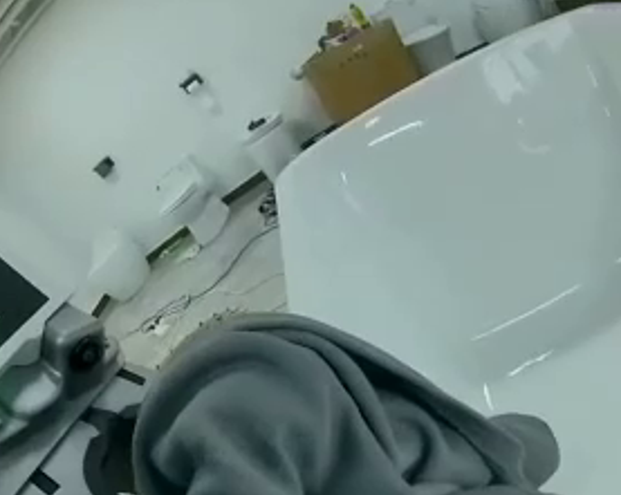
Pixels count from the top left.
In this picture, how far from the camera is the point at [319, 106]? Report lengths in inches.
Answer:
115.8
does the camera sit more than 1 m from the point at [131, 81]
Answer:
Yes
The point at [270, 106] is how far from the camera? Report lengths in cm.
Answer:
289.0
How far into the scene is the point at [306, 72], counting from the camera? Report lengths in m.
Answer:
2.519
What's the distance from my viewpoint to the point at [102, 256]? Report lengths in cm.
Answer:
273.5
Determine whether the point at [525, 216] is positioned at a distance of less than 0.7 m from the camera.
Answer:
Yes
